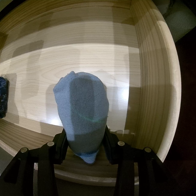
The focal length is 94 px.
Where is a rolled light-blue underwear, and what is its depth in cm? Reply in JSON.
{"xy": [81, 108], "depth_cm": 7.7}
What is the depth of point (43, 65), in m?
0.16
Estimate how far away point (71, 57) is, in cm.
14.8
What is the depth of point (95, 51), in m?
0.14
